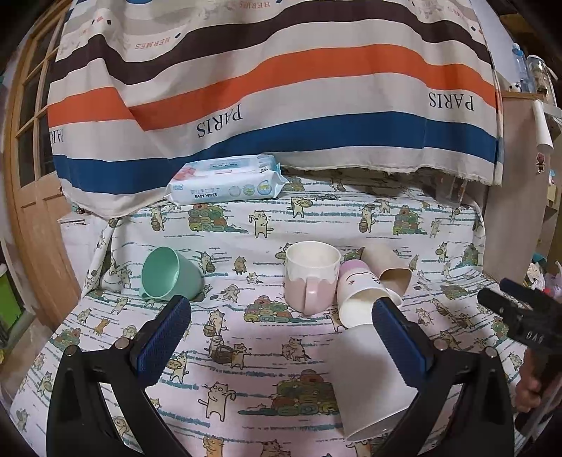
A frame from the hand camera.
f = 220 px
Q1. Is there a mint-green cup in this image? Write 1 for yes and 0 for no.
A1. 1

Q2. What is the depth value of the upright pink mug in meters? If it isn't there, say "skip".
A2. approximately 0.287 m

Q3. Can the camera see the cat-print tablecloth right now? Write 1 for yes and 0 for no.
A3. 1

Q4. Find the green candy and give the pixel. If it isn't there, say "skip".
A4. skip

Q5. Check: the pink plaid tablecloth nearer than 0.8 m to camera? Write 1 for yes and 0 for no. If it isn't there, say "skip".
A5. skip

